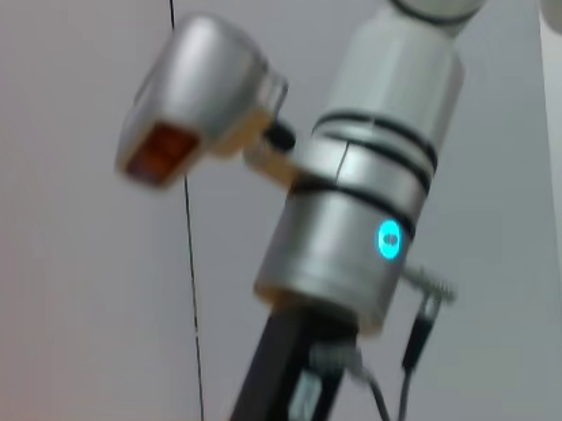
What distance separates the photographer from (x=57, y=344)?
2.396ft

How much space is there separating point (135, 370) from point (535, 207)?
436mm

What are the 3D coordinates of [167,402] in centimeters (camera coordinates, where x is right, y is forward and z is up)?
(-12.0, 88.1, -20.5)

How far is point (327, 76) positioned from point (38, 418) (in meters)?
0.454

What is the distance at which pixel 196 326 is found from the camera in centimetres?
94.5

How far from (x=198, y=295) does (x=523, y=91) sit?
417 mm

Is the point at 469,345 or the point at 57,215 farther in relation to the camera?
the point at 469,345

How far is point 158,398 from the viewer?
86.5 centimetres

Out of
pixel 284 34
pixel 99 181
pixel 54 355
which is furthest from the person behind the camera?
pixel 284 34

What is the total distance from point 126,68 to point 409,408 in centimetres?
46.2

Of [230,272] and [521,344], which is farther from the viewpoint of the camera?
[230,272]

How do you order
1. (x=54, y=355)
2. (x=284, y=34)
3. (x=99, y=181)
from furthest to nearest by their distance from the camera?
(x=284, y=34)
(x=99, y=181)
(x=54, y=355)

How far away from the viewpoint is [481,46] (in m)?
0.851

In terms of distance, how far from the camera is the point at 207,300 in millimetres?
939

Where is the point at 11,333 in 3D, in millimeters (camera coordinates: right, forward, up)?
(-217, 680, -100)

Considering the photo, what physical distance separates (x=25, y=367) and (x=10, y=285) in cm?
6.9

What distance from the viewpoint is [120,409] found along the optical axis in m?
0.803

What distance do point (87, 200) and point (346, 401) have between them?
1.127ft

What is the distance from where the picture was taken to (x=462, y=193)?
2.796 ft

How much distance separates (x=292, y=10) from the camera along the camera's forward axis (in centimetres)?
91.6

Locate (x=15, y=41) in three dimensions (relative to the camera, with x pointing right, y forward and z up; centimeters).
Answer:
(-22.5, 72.8, 14.4)

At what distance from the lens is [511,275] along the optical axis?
834 millimetres
